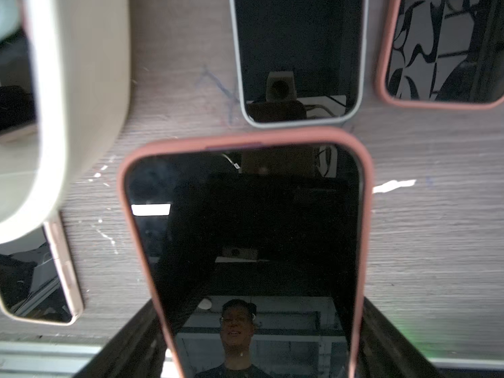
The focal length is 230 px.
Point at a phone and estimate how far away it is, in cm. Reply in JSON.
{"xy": [298, 17], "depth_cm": 12.0}
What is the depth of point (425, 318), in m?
0.18
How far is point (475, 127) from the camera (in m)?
0.14
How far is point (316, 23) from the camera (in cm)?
12.1
